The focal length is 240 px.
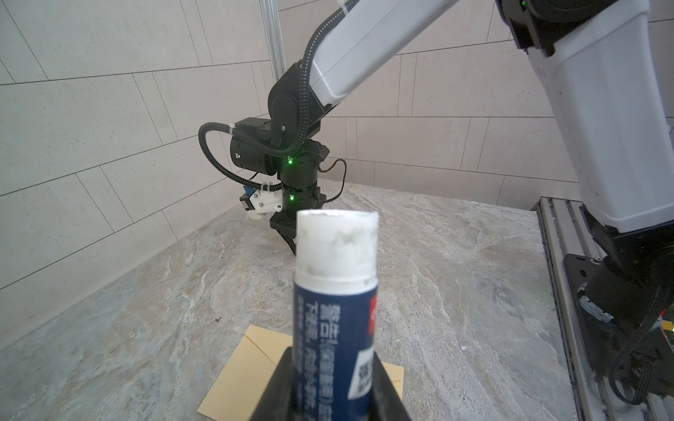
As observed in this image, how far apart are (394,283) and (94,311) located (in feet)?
1.726

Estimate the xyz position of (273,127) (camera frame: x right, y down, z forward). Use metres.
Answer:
(-0.063, -0.109, 0.287)

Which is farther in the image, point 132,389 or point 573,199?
point 573,199

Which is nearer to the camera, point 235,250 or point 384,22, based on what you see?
point 384,22

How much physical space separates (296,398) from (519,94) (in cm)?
66.3

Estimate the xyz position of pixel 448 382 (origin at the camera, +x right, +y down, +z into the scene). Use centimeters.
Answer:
(14.2, 17.0, 27.1)

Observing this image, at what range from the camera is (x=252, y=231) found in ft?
1.863

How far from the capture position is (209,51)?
1.886 feet

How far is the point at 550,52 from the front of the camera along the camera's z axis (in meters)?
0.196

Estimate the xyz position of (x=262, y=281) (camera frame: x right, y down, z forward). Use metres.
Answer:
(-0.115, 0.099, 0.431)

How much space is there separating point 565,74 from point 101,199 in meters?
0.703

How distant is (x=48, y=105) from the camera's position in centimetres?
38.9

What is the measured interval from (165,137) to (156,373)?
45.5 centimetres

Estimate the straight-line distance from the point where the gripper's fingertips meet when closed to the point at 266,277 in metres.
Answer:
0.365

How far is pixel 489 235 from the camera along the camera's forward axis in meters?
0.465

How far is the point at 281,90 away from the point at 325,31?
0.231ft

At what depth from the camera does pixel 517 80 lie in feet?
1.584

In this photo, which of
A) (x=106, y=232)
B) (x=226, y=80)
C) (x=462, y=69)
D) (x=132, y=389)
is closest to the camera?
(x=132, y=389)

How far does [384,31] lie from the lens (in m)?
0.222

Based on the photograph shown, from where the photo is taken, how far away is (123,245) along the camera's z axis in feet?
1.672

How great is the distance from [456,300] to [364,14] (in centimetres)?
36.1

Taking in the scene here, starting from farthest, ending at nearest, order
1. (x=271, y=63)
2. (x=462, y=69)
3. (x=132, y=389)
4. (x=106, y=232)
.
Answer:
(x=271, y=63), (x=462, y=69), (x=106, y=232), (x=132, y=389)

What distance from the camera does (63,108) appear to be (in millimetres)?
402

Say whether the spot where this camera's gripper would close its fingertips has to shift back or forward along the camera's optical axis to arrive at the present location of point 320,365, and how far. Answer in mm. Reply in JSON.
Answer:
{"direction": "back", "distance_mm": 34}

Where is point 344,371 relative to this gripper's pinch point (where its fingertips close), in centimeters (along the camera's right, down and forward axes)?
(0.6, -1.6, -3.4)

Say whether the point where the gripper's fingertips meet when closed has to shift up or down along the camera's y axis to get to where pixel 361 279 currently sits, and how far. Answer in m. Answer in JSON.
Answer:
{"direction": "up", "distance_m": 0.038}

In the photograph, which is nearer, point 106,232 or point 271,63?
point 106,232
